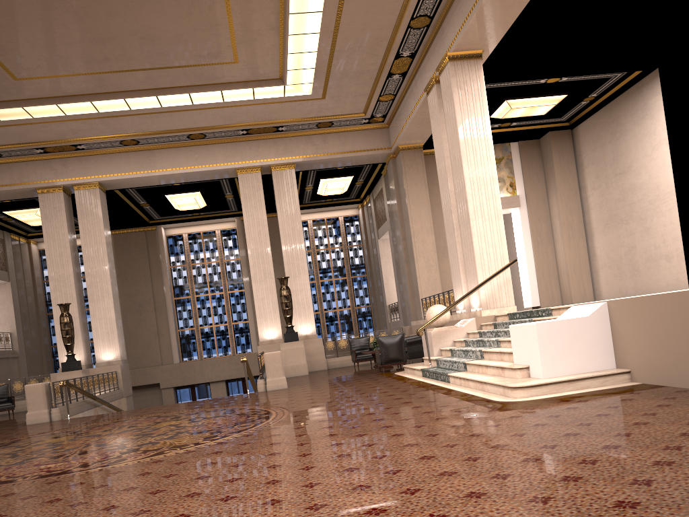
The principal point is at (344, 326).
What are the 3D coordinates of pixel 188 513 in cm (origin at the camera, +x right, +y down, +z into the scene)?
(-98, 117, 370)

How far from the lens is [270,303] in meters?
17.9

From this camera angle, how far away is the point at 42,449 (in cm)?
788

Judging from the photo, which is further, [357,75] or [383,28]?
[357,75]

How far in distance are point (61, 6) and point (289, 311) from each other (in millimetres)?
8736

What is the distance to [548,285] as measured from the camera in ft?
62.0

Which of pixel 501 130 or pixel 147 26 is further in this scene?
pixel 501 130

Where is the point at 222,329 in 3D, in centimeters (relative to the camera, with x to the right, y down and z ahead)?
(-515, 12, 2498)

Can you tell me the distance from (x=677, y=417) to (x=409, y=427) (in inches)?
90.5

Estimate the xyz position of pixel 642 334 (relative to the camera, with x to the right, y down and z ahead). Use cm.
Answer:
(328, 9, 651)

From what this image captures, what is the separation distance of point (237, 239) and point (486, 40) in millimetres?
15438

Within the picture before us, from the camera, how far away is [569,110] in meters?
17.1

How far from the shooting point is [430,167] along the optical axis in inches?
732

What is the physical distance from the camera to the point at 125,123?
15811 millimetres

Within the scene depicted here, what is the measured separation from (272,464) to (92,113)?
43.5 feet

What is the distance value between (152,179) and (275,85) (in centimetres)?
536

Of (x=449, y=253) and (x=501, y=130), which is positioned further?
(x=501, y=130)

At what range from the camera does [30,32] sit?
11257 millimetres

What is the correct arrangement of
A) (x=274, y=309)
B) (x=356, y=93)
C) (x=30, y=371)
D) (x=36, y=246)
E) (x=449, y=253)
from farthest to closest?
(x=36, y=246) → (x=30, y=371) → (x=274, y=309) → (x=356, y=93) → (x=449, y=253)

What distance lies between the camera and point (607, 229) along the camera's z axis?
17279 mm

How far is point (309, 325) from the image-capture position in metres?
18.0

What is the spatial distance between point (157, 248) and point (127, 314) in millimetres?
2925

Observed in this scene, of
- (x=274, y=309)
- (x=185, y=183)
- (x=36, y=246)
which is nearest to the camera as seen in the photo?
(x=274, y=309)
